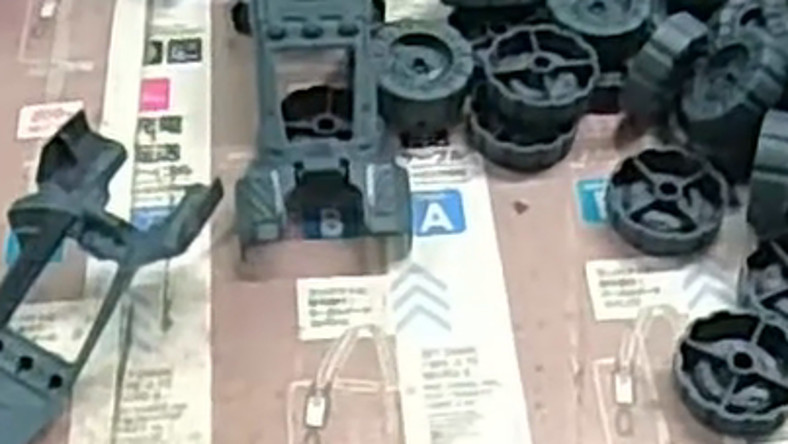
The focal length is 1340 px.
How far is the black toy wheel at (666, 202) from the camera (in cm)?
45.0
